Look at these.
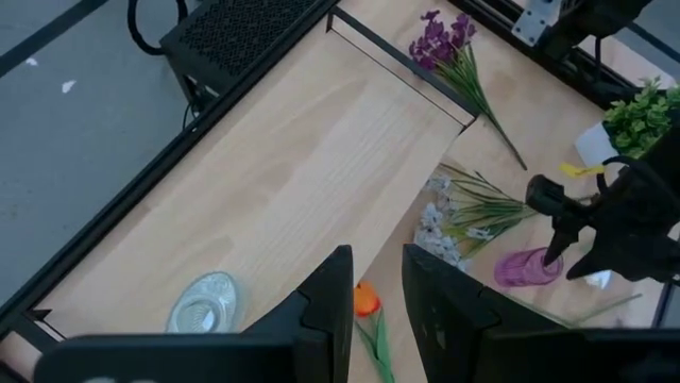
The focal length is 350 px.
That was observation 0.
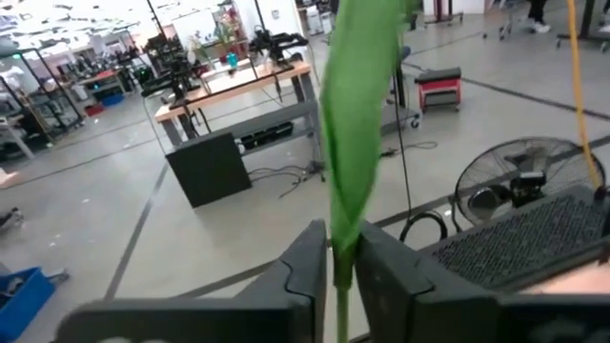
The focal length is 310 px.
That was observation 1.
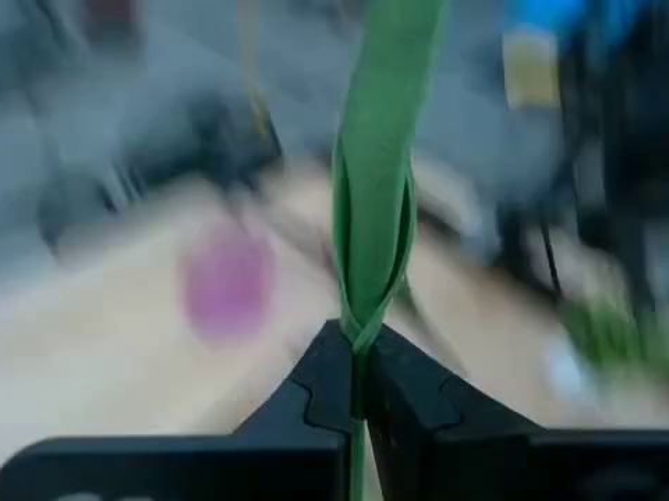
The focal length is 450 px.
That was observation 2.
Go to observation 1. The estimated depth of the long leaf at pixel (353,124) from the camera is 8.4 centimetres.
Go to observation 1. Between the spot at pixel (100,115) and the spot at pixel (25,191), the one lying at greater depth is the spot at pixel (100,115).
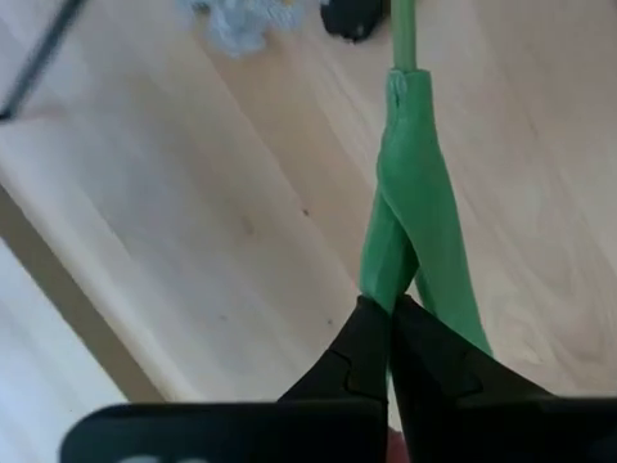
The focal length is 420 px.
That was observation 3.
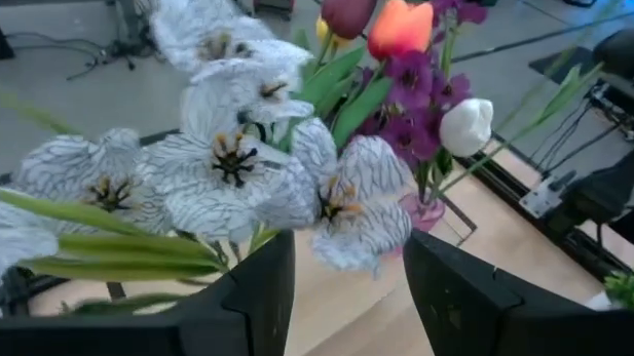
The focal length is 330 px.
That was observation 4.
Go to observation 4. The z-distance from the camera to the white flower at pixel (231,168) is 11.2 centimetres.
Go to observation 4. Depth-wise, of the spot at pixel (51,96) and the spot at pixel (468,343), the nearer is the spot at pixel (468,343).
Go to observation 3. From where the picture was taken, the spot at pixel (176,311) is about 39.2 centimetres away.
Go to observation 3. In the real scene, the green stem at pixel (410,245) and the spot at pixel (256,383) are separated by 32.5 centimetres, point to point.
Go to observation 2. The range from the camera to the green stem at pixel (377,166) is 9.6 centimetres.
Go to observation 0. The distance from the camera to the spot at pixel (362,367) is 44.7 centimetres.
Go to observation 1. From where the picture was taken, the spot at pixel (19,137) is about 500.9 centimetres away.
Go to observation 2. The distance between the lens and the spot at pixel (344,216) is 10.4 centimetres.
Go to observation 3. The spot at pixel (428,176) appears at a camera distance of 9.4 centimetres.
